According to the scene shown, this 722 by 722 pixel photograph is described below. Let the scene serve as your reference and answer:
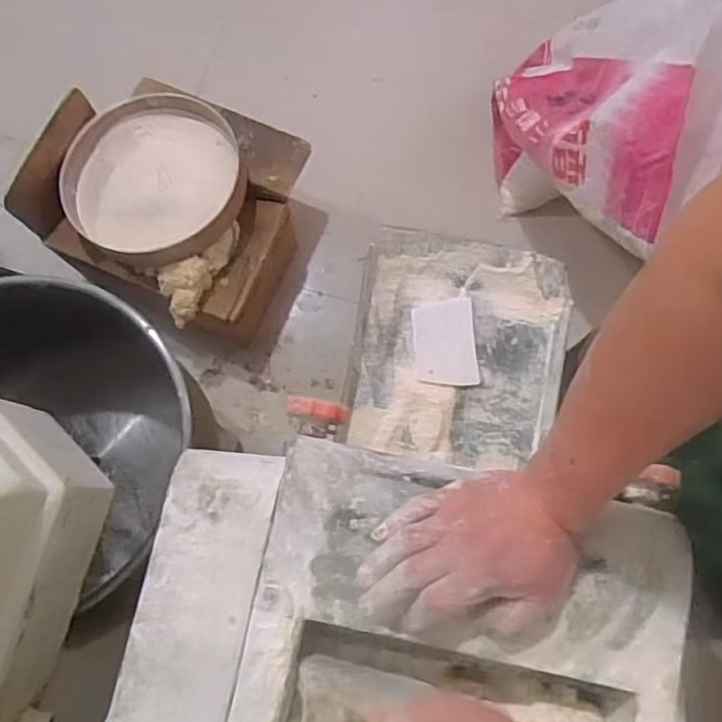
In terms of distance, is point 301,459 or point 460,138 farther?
point 460,138

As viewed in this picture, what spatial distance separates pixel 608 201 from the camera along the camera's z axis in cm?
100.1

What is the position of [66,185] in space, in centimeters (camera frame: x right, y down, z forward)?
(-52.4, -31.2, 112.3)

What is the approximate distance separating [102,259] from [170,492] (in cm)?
74.1

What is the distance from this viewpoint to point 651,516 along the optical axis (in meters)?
0.52

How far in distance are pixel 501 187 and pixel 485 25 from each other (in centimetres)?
61.6

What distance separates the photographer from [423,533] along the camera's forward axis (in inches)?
18.32

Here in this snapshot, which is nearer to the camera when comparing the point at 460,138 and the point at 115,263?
the point at 115,263

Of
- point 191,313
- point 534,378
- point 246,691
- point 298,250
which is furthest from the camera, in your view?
point 298,250

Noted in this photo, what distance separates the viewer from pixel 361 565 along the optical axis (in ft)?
1.60

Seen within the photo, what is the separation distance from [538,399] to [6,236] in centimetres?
122.2

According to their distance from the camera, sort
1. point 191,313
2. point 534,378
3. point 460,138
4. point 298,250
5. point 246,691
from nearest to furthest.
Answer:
point 246,691
point 534,378
point 191,313
point 298,250
point 460,138

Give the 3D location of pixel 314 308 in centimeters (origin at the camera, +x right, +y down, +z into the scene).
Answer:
(-10.0, -11.4, 136.7)

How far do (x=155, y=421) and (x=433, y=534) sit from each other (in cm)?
73.3

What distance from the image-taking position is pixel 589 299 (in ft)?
5.18

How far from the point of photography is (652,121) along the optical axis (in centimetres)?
88.3

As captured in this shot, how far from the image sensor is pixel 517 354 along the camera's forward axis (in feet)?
3.01

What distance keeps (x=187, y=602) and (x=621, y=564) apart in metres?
0.34

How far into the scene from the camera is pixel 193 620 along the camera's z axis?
0.50 meters

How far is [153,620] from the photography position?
1.634ft

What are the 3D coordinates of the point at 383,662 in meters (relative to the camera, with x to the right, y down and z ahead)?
(0.019, 0.260, 0.544)

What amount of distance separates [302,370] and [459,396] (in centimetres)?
51.4
